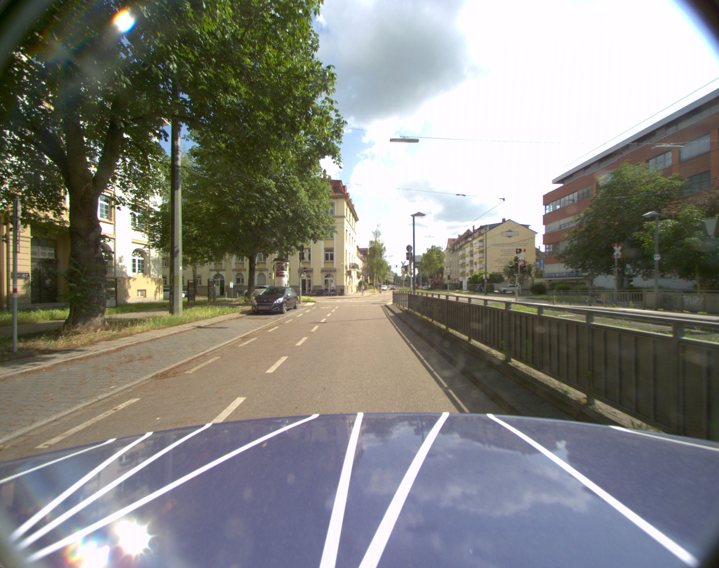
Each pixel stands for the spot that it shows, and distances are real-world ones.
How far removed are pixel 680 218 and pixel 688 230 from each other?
157 centimetres

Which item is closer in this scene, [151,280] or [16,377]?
[16,377]

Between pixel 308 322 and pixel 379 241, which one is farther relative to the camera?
pixel 379 241

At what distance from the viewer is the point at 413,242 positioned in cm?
1166

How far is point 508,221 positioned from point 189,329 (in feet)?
235

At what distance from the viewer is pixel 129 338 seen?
7569 mm

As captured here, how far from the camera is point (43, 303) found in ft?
53.0

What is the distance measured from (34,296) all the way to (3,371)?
1743cm

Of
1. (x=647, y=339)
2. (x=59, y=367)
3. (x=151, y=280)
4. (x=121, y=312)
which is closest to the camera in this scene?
(x=59, y=367)

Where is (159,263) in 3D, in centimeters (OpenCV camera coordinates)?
(-1976, -232, 2475)

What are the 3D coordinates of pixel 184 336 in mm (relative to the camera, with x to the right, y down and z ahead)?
(-5727, 1614, 8190)

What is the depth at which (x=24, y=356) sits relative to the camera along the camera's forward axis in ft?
18.0

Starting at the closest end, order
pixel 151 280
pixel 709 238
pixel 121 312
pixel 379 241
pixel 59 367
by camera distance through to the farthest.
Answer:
pixel 59 367 < pixel 709 238 < pixel 121 312 < pixel 151 280 < pixel 379 241

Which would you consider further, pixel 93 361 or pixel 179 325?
pixel 179 325

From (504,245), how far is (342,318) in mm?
64583

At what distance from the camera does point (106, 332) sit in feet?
25.1

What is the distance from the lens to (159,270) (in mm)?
24791

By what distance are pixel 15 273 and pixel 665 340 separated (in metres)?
29.0

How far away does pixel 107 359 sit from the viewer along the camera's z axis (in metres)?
5.75

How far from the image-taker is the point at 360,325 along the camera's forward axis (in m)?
10.3

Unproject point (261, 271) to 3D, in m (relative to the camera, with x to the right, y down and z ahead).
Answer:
(-15.70, -2.46, 39.73)

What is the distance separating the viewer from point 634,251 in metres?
24.0

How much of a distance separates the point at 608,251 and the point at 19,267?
46142 millimetres
